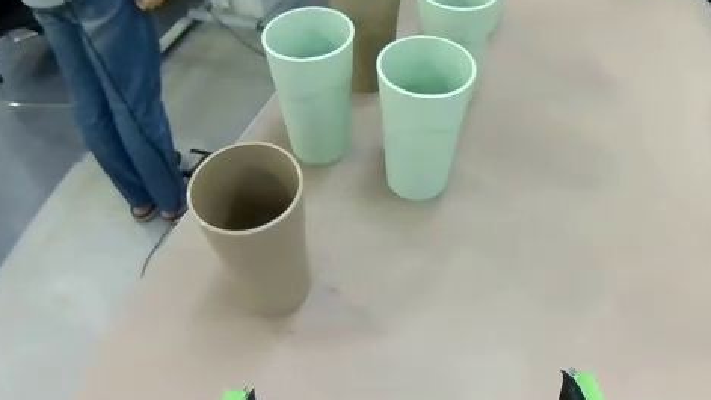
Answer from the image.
Please work out how wide the green cup seen at (307, 41) is. (in cm) Return JSON.
=> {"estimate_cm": 7.3}
How far away does the green cup seen at (307, 41) sit from the point where this was shot? (in cm) Return JSON.
=> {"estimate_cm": 54.3}
